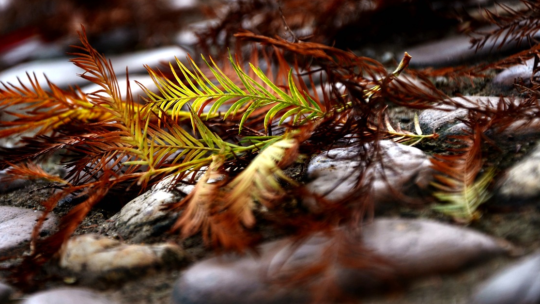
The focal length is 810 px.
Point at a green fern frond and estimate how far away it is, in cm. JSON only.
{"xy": [230, 94], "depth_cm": 32.6}
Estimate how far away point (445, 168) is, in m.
0.305
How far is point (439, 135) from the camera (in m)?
0.348
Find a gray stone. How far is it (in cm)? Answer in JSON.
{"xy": [382, 172], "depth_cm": 30.2}
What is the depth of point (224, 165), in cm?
32.0
